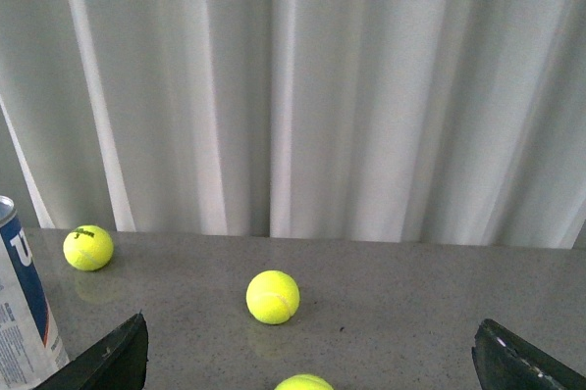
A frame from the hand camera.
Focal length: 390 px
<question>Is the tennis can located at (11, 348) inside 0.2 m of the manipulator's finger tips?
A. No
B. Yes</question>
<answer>A</answer>
